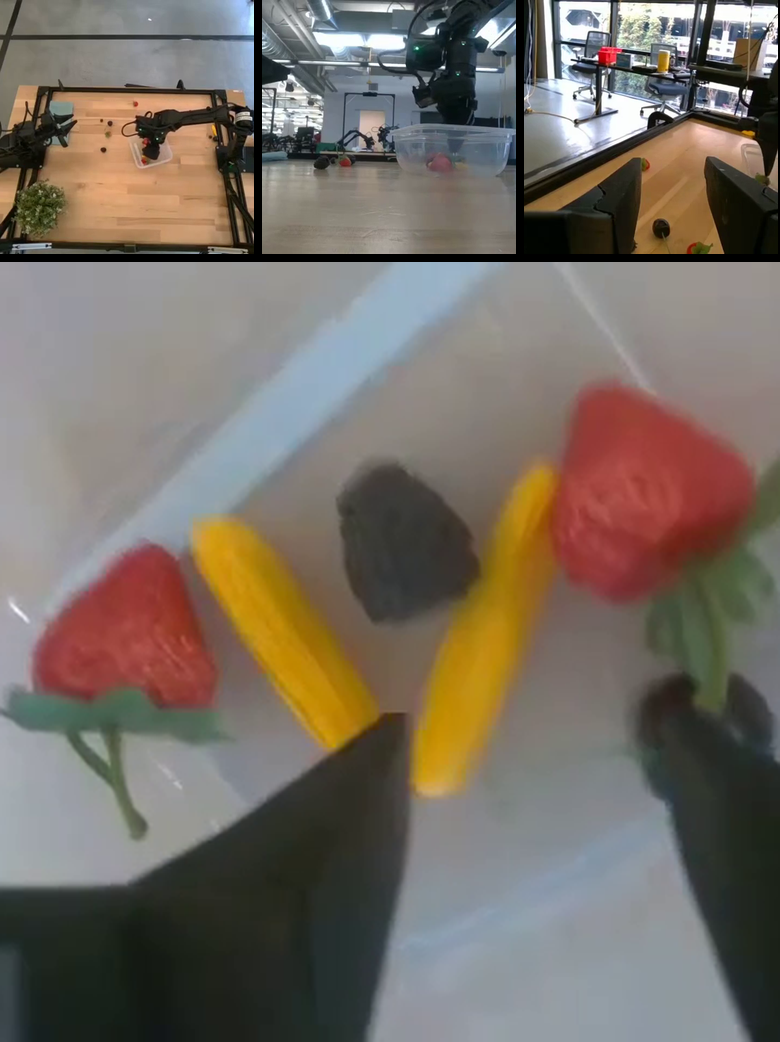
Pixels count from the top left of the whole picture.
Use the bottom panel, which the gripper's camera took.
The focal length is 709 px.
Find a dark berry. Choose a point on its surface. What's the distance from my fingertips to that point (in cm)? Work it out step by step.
Where the fingertips would meet: at (543, 773), depth ≈ 10.9 cm
Dark berry: at (401, 537), depth ≈ 11.9 cm
Forward = object depth − fingertip depth = 11.9 − 10.9 = 1.0 cm
Right of the fingertips ≈ -2.3 cm
Down from the fingertips ≈ -3.8 cm
Distance = √(forward² + right² + down²) = √(1.0² + (-2.3)² + (-3.8)²) = 4.6 cm
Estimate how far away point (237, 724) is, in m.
0.154
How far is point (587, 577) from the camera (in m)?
0.112
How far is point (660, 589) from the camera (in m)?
0.119
